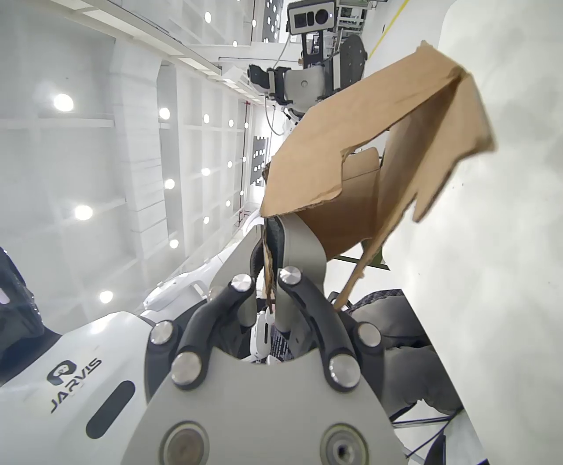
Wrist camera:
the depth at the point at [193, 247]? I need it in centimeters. 612.1 centimeters
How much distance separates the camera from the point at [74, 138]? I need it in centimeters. 343.4 centimeters
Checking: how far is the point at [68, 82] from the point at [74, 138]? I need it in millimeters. 915 millimeters
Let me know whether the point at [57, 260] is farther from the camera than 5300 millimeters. nope
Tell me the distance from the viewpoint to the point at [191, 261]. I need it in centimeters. 608.8 centimeters
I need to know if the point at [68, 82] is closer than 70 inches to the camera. nope
